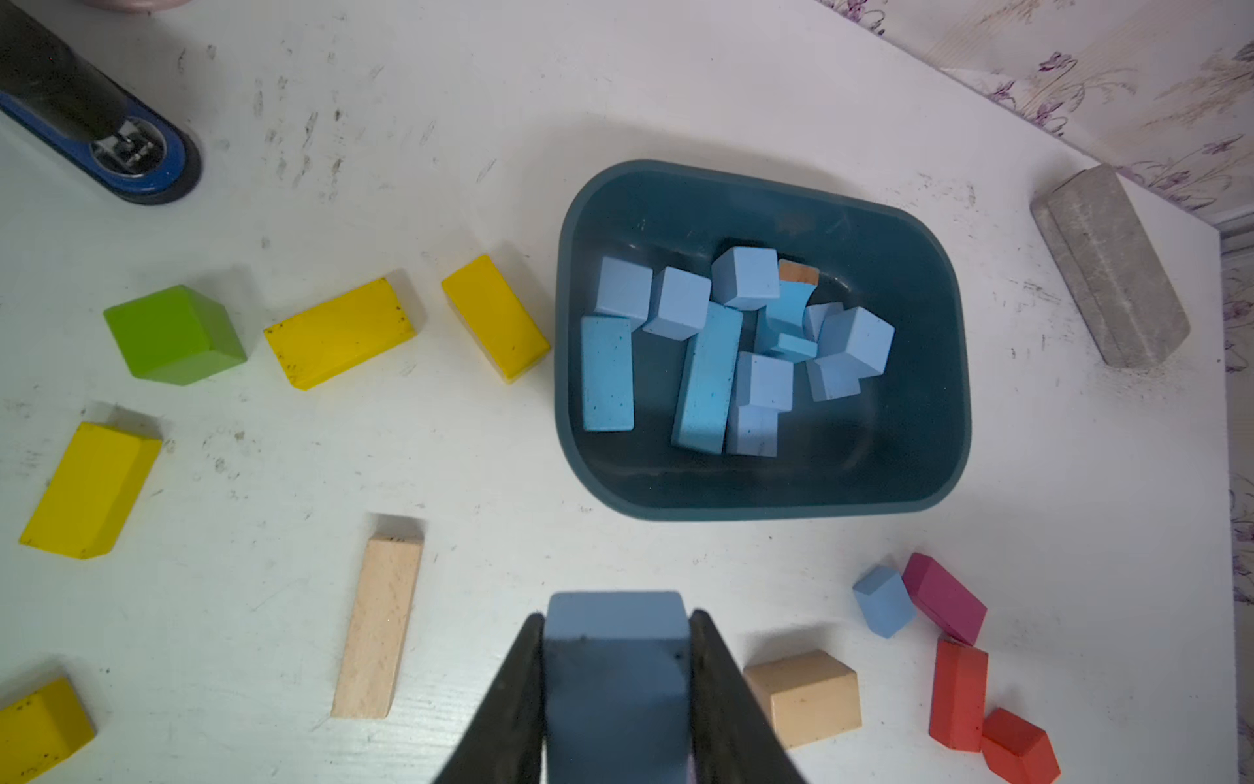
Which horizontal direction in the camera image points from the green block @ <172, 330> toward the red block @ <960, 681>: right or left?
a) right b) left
a
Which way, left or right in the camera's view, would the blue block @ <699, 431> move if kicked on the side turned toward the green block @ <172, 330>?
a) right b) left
a
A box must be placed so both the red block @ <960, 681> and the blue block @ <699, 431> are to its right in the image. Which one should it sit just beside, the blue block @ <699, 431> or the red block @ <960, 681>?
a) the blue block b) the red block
a
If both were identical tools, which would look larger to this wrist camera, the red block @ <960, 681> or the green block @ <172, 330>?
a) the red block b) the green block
b
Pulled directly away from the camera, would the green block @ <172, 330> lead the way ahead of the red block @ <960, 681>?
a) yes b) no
b
